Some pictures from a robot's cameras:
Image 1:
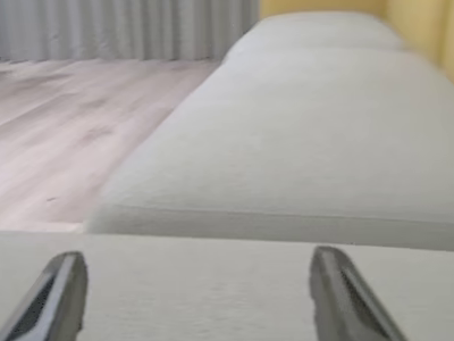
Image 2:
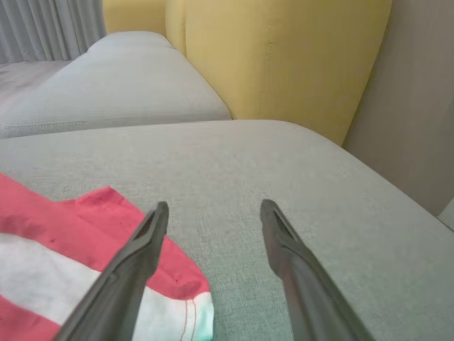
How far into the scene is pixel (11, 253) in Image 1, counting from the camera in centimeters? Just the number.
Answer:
43.0
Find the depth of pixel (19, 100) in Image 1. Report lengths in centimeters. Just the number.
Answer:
271.4
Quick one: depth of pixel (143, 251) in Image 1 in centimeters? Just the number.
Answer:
43.9
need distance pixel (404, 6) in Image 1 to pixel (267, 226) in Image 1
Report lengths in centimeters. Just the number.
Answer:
174.4
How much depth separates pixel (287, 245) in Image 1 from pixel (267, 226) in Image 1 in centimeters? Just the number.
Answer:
15.0
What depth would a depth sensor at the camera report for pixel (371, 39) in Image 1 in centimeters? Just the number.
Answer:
179.2
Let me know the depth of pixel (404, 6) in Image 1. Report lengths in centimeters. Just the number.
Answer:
211.4
